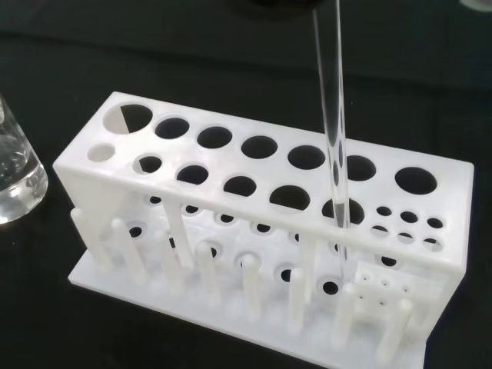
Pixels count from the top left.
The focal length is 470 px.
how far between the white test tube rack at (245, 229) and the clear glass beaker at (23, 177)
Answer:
Around 17.0 centimetres.
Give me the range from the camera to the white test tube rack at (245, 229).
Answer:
Around 34.0 centimetres.
